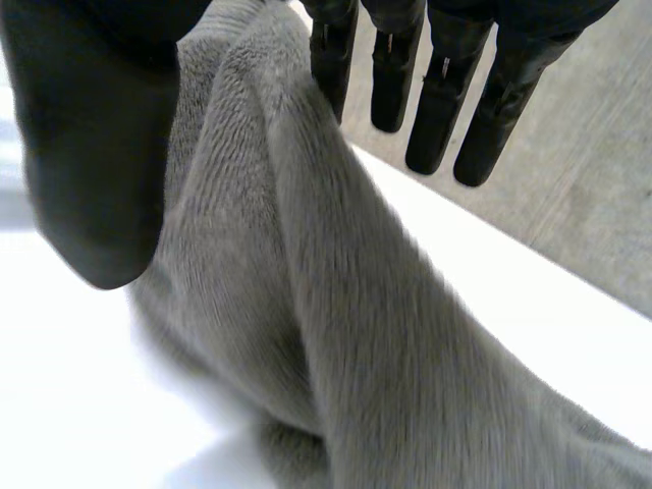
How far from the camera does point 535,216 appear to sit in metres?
0.662

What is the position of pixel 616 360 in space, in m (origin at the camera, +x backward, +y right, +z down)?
(-0.458, 0.339, 0.137)

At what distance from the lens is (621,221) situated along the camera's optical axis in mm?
578

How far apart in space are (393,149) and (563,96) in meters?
0.327

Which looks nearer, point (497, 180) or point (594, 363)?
point (594, 363)

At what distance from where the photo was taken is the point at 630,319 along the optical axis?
0.545 meters

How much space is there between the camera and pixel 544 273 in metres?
0.598

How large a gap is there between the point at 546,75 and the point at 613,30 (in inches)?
3.73

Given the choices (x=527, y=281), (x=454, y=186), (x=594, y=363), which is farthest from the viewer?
(x=454, y=186)

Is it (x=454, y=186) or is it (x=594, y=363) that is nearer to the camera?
(x=594, y=363)

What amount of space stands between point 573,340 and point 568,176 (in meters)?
0.279

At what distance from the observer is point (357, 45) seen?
34.99 inches

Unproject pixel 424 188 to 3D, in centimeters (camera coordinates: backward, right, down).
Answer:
(-77.7, 19.7, -10.1)

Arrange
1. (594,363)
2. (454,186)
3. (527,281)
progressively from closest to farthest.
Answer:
(594,363) < (527,281) < (454,186)

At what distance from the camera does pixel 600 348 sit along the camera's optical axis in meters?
0.470

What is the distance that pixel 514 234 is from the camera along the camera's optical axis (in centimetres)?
68.9

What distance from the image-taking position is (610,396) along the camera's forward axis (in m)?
0.406

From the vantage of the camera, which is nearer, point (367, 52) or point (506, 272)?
point (506, 272)

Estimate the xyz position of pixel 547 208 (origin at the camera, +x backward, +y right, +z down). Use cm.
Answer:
(-64.8, 36.6, -5.3)

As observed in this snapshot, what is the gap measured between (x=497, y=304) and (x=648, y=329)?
228 millimetres

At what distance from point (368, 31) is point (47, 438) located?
886 millimetres

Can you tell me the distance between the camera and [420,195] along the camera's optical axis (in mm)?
739

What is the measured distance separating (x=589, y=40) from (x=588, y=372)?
0.473m
